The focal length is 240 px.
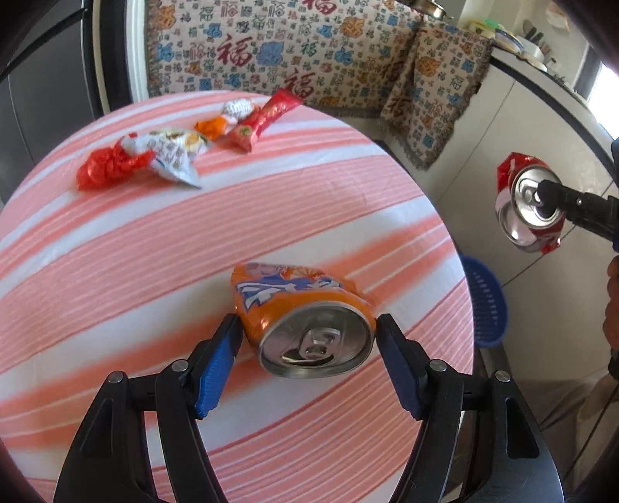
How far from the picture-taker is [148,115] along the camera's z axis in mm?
295

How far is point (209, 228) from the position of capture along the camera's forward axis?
0.652ft

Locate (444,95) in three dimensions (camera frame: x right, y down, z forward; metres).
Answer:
(0.501, -0.599, 0.642)

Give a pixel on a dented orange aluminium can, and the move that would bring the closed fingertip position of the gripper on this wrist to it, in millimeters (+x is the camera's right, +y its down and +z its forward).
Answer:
(306, 317), offset (-1, -11, -34)

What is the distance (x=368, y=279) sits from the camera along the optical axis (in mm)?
203

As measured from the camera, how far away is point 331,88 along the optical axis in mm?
795

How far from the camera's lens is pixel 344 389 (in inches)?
5.83

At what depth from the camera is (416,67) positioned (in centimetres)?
67.1

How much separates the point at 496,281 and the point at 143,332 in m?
0.768

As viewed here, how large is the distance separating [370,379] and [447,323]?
96 mm

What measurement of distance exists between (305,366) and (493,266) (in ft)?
2.759

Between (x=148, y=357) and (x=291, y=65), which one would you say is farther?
(x=291, y=65)

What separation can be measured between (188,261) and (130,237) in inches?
2.68

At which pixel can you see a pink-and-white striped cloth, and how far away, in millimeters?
(163, 247), 178 millimeters

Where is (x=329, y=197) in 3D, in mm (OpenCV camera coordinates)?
(22, -64, 251)

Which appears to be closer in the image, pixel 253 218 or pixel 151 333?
pixel 151 333

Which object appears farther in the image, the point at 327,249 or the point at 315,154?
the point at 315,154

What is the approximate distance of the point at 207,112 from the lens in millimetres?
313

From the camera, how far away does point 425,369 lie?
0.072 m
